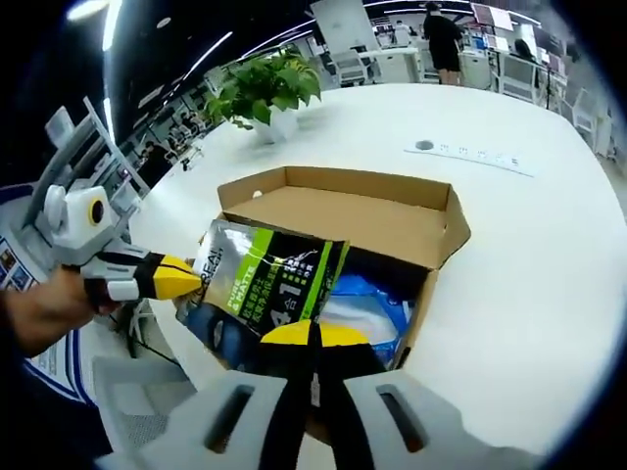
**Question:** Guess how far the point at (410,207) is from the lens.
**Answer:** 26.5 cm

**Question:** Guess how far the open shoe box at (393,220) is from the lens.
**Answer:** 22.4 cm

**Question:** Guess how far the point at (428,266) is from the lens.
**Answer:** 13.9 cm

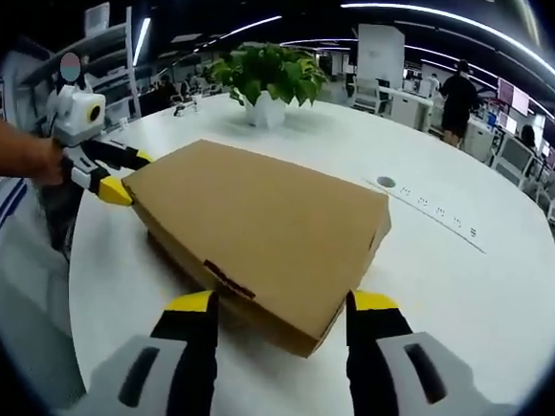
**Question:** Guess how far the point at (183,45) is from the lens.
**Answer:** 432.1 cm

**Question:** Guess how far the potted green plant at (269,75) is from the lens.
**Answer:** 48.8 cm

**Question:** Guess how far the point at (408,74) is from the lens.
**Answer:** 384.2 cm

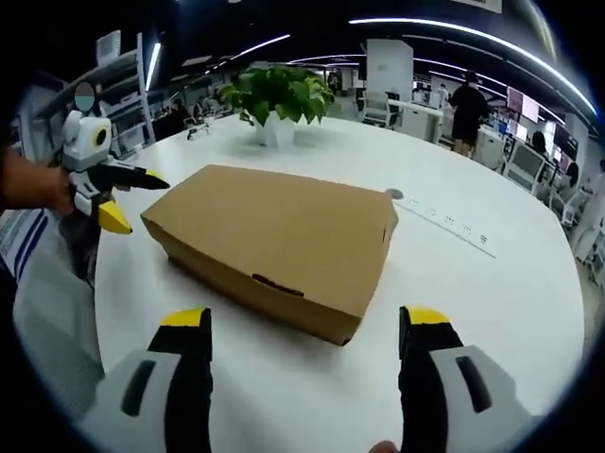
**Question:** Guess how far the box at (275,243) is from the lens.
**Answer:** 16.1 cm

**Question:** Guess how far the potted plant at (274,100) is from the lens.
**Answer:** 50.1 cm

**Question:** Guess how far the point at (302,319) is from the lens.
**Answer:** 15.4 cm

